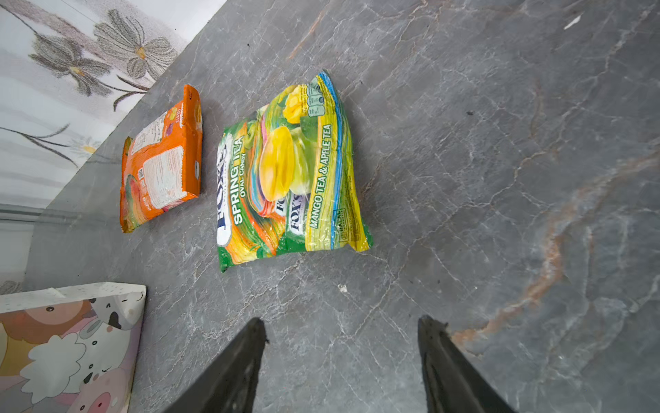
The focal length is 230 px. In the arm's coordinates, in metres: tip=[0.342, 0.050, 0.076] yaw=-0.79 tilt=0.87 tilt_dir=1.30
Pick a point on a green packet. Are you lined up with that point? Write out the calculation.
Green packet: at (286, 171)
Spot straight below the gripper: (388, 306)
Offset right in the image ≈ -0.056 m
Offset up in the image ≈ 0.084 m
Image right, in the arm's axes = (cos(yaw), sin(yaw)) = (cos(-0.79), sin(-0.79)) = (0.704, -0.710)
Image up, in the arm's axes = (-sin(yaw), cos(yaw)) = (0.710, 0.704)
Move = offset right × image right + offset up × image up = -0.056 × (0.704, -0.710) + 0.084 × (0.710, 0.704) = (0.020, 0.099) m
Target = tip + move = (0.342, 0.050) + (0.020, 0.099) = (0.362, 0.149) m
Length of the move = √(0.020² + 0.099²) = 0.101 m
Lined up (within 0.02 m)? 0.101 ≥ 0.02, so no
